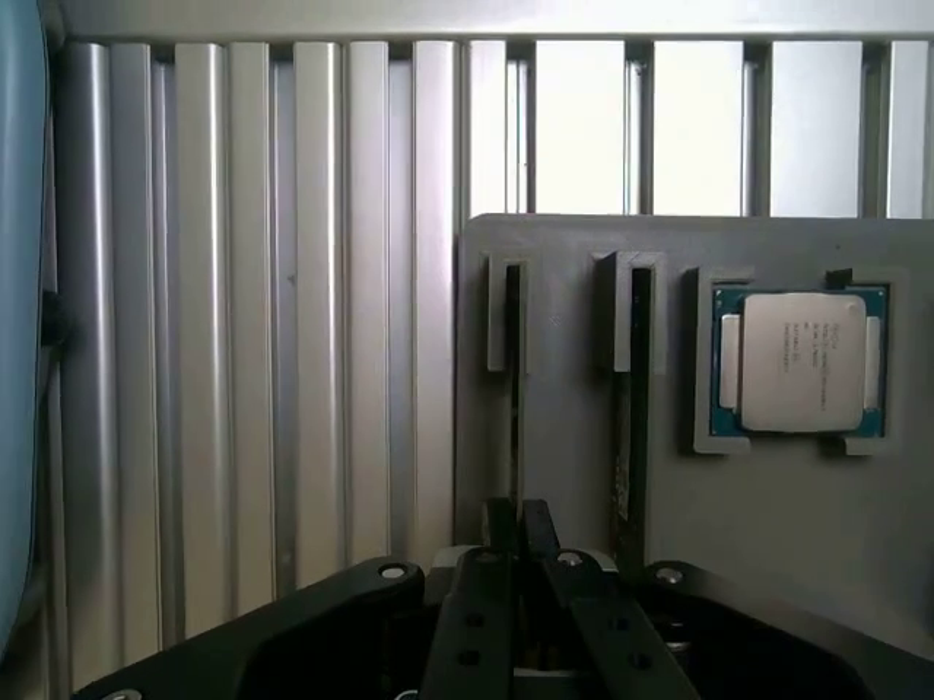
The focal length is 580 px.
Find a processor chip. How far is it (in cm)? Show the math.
Position in the image: (803, 372)
Edges: (802, 292), (802, 432)
Apparent size = 432 - 292 = 140 px
Actual size ≈ 4.2 cm
Depth = focal length × actual size / apparent size = 580 × 4.2 / 140 = 17.4 cm
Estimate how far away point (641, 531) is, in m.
0.163
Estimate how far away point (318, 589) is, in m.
0.097
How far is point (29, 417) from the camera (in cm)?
16.2
